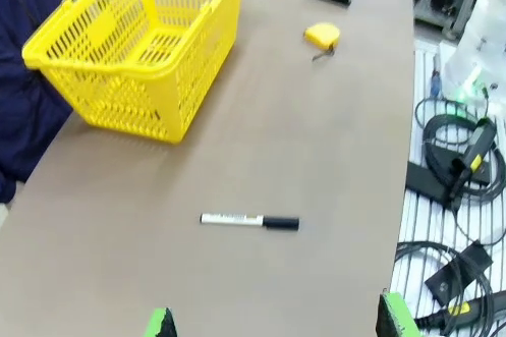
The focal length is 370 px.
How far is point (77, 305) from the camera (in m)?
0.456
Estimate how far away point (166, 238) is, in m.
0.503
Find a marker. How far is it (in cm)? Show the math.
Position in the image: (237, 219)
Edges: (200, 218), (298, 224)
Apparent span = √((298 − 200)² + (224 − 218)²) = 98 px
Actual span ≈ 13.6 cm
Depth = focal length × actual span ÷ apparent span = 370 × 13.6 ÷ 98 = 51.3 cm
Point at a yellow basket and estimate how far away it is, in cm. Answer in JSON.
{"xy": [133, 51], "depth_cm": 68.0}
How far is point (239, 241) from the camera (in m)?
0.499
